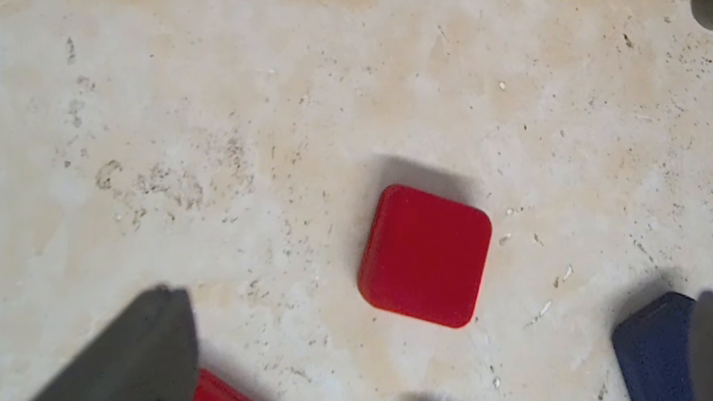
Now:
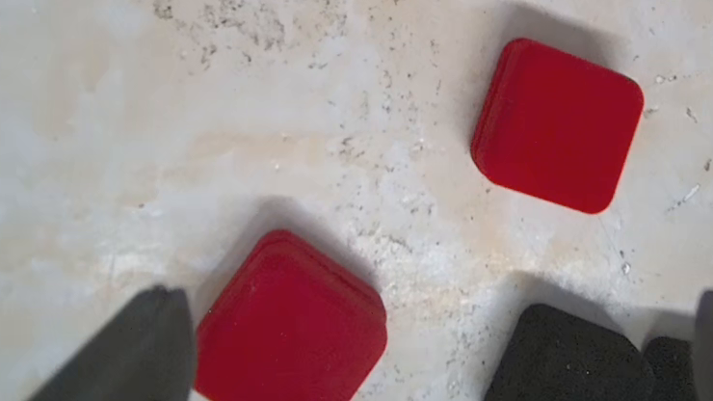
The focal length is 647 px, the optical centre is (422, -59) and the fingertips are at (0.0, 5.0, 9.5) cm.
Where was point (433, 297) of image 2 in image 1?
out of view
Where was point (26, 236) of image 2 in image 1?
out of view
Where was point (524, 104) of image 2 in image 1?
[399, 239]
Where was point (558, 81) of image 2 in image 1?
[426, 218]
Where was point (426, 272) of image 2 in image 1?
[323, 399]
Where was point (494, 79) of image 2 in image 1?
[374, 221]
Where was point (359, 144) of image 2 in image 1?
[264, 285]
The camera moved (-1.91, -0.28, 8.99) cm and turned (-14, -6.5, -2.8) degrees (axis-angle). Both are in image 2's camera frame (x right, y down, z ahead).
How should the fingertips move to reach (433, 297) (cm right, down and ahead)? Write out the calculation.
Same point in image 1: out of view, so can't triangulate
Estimated depth ~ 26.6 cm
Right of the camera ~ 0.4 cm
Down from the camera ~ 13.6 cm
From the fingertips = (right, down, depth) - fingertips = (0.4, 13.6, 26.6) - (0.0, 5.0, 9.5) = (0.4, 8.6, 17.1) cm
Would the fingertips close on that exact spot? no
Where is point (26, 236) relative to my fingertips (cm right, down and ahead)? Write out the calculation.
Same point in image 1: out of view, so can't triangulate
Estimated depth ~ 22.7 cm
Right of the camera ~ -14.0 cm
Down from the camera ~ 9.7 cm
From the fingertips = (right, down, depth) - fingertips = (-14.0, 9.7, 22.7) - (0.0, 5.0, 9.5) = (-14.0, 4.7, 13.2) cm
Would the fingertips close on that exact spot? no
